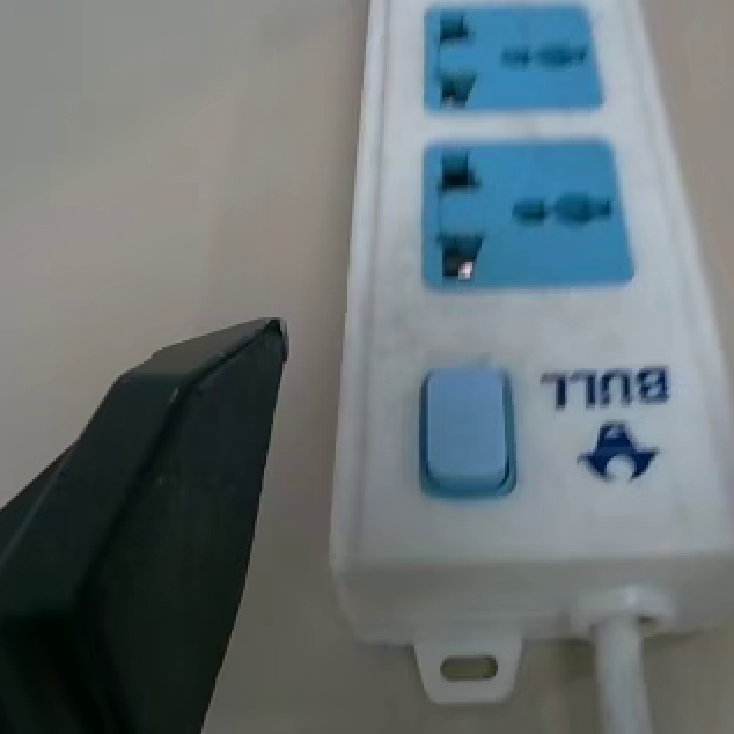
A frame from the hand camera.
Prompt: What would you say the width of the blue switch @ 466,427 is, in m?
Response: 0.012 m wide.

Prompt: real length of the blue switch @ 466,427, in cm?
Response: Somewhere around 1.7 cm.

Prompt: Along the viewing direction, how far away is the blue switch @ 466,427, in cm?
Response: About 11.7 cm.

